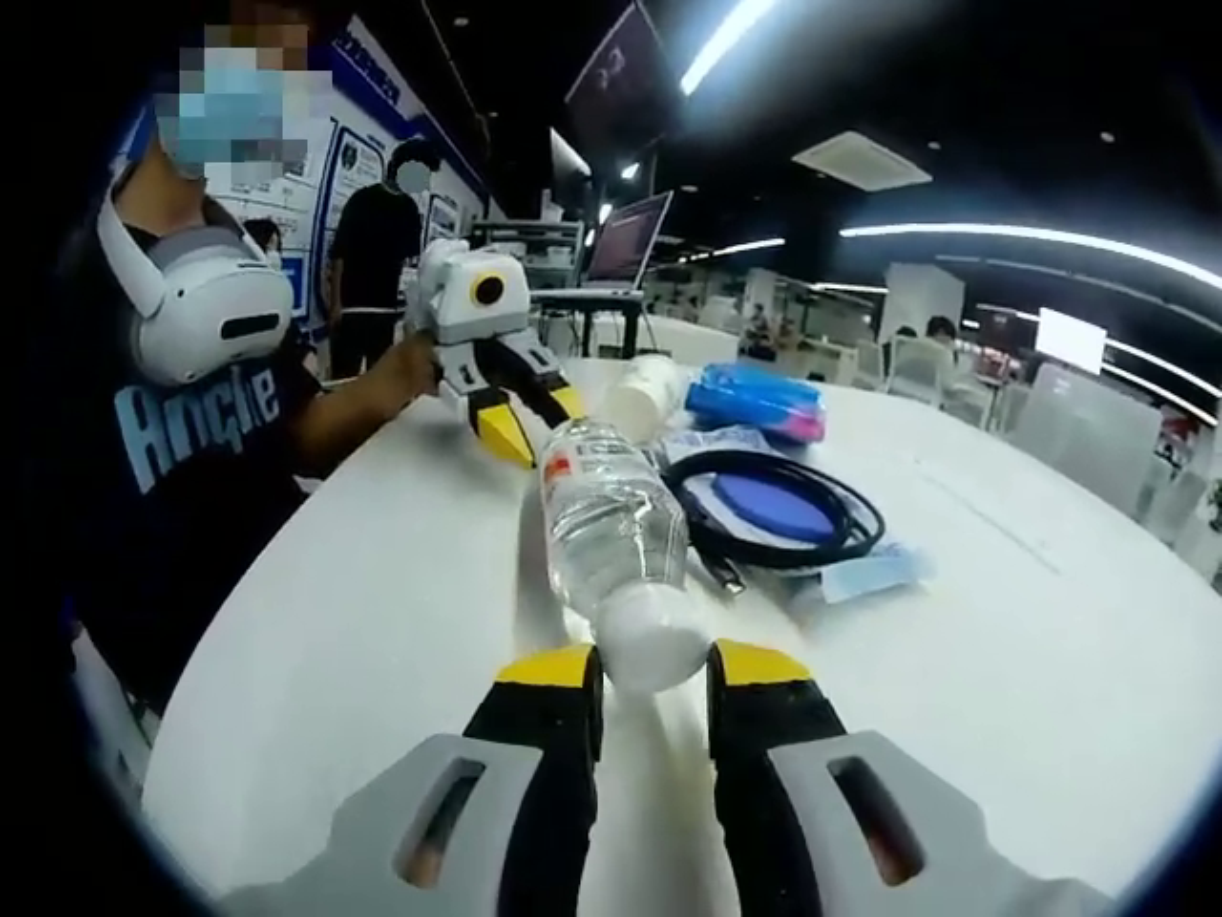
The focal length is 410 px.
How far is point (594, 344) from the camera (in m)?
1.875
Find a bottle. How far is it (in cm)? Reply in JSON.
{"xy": [613, 520], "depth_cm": 13.3}
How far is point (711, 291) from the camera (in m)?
5.158
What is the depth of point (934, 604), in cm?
18.1
